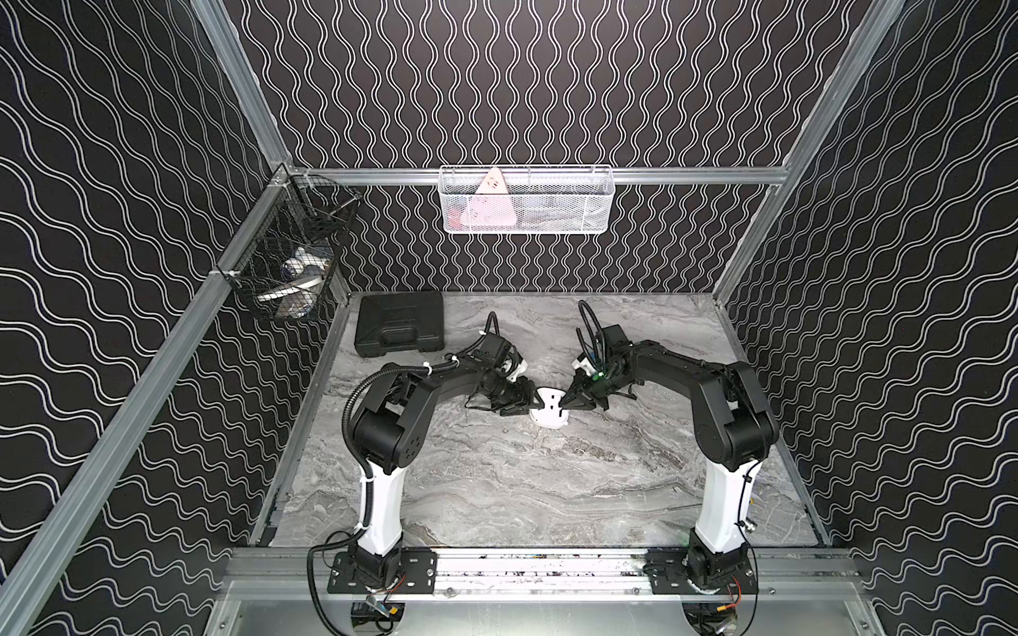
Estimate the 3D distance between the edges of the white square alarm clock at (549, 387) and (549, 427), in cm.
9.7
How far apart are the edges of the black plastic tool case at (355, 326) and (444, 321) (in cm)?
23.9
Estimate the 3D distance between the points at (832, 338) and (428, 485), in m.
0.91
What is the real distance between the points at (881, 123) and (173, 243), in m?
1.25
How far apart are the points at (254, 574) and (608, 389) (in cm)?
79.6
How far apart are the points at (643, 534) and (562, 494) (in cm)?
17.7
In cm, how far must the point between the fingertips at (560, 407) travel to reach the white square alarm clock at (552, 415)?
2.8
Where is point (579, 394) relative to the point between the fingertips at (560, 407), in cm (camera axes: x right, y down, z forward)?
3.1, -4.5, -8.7
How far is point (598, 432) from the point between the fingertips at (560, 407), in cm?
10.7
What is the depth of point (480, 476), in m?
0.88
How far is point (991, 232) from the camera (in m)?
0.54
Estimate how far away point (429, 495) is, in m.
0.86
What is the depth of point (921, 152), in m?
0.65
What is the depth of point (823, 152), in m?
0.87
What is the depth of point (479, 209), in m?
0.89
